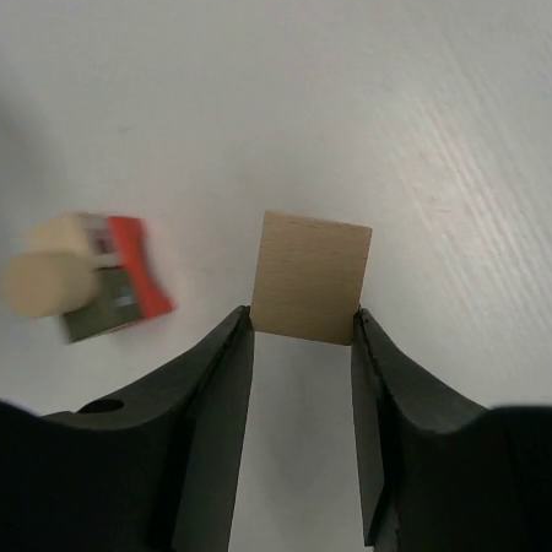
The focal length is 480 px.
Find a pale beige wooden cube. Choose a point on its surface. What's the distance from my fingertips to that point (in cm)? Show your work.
Where the fingertips would meet: at (303, 318), depth: about 14.9 cm
Pale beige wooden cube: at (312, 258), depth: about 13.3 cm
Ahead = object depth - fingertip depth = 13.3 - 14.9 = -1.6 cm
Right of the fingertips: about 0.3 cm
Down from the fingertips: about -1.8 cm
Distance = sqrt(ahead^2 + right^2 + down^2) = sqrt((-1.6)^2 + 0.3^2 + (-1.8)^2) = 2.4 cm
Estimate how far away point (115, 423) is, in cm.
6.0
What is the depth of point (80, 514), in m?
0.05
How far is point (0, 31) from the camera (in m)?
0.29
